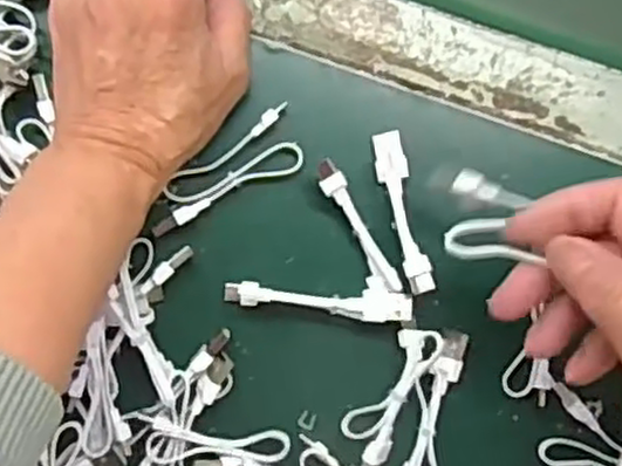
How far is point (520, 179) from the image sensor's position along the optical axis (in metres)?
0.40

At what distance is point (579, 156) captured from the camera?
39.9cm

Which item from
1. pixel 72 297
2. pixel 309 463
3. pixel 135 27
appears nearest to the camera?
pixel 72 297

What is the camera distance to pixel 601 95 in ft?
1.33

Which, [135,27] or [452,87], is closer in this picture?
[135,27]

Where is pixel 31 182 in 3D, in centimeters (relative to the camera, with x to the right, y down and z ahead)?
(-11.0, -2.0, 32.3)

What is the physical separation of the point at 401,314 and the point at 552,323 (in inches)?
2.74

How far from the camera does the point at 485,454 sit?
38.6cm

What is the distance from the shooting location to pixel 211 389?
1.211 ft

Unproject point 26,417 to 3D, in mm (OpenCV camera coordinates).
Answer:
(-87, 56, 249)

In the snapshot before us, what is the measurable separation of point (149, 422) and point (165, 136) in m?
0.13

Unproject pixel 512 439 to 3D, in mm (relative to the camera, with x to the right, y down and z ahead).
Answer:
(93, 95, 387)

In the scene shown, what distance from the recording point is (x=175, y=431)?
366 millimetres

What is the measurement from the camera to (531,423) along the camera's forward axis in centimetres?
38.7

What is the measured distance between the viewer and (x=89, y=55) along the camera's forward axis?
347 millimetres

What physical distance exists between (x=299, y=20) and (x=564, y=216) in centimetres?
16.4

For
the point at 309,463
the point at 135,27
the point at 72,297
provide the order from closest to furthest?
1. the point at 72,297
2. the point at 135,27
3. the point at 309,463

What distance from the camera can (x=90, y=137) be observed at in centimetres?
34.0

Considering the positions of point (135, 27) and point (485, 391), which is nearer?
point (135, 27)

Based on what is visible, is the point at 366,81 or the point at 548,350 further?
the point at 366,81

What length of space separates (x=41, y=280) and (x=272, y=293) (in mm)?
120

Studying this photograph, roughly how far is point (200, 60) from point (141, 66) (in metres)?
0.03

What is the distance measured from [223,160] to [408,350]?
0.12 metres
